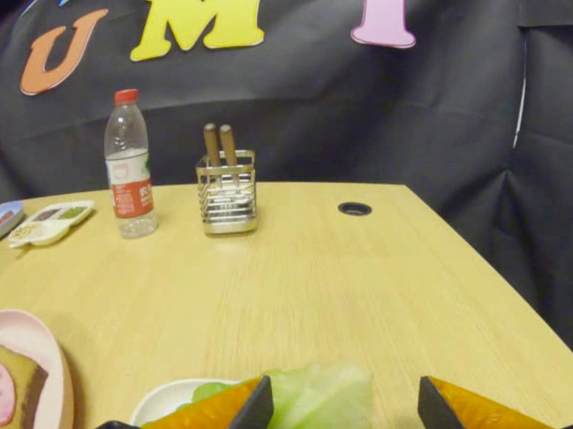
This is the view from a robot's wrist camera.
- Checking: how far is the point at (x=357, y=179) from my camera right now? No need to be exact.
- Estimated at 30 inches.
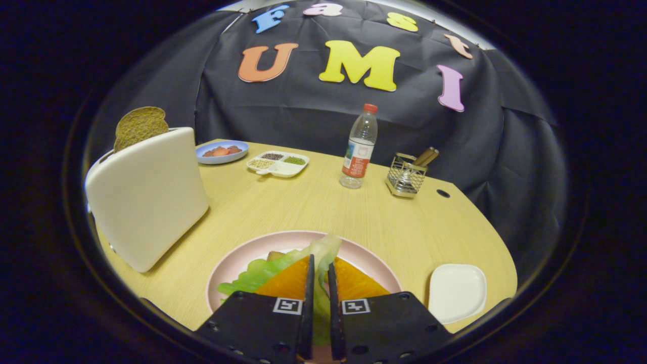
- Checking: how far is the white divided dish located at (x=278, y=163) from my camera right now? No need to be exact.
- Estimated at 17 inches.
